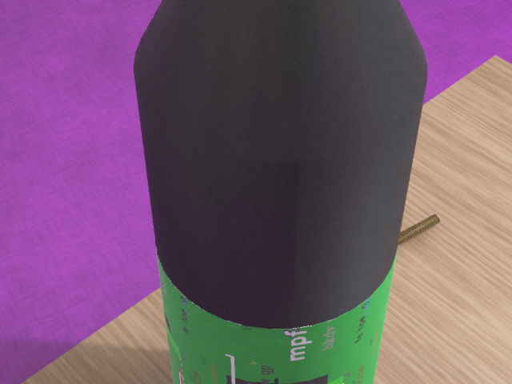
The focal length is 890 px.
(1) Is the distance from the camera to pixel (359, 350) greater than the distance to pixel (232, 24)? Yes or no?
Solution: yes
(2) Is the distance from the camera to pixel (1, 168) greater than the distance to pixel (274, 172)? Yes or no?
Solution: yes
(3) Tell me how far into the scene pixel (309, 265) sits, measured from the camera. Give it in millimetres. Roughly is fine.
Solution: 272 mm
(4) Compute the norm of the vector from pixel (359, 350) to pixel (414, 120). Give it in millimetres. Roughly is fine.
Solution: 104 mm
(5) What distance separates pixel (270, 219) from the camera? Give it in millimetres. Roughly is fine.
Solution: 256 mm
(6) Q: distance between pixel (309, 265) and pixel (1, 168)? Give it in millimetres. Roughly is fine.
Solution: 346 mm
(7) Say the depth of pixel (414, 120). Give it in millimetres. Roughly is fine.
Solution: 259 mm
